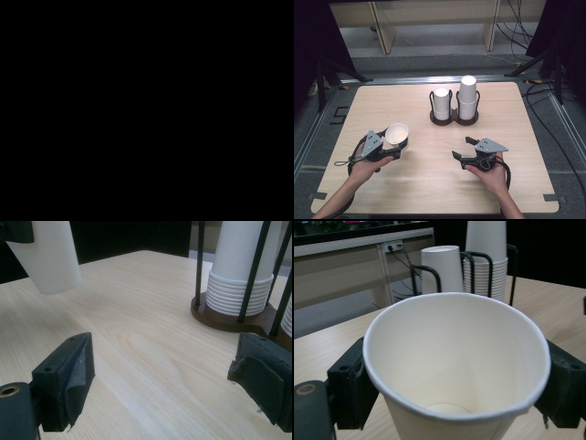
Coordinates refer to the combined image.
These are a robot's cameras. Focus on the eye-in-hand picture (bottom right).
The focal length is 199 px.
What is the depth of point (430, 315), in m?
0.10
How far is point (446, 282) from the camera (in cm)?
28.0
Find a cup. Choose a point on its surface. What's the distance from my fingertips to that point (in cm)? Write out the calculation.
Where the fingertips would meet: pixel (451, 343), depth: about 11.4 cm
Cup: pixel (456, 358), depth: about 10.8 cm
Ahead = object depth - fingertip depth = 10.8 - 11.4 = -0.6 cm
Right of the fingertips: about 0.2 cm
Down from the fingertips: about 0.8 cm
Distance = sqrt(ahead^2 + right^2 + down^2) = sqrt((-0.6)^2 + 0.2^2 + 0.8^2) = 1.0 cm
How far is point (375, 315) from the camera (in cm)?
44.8
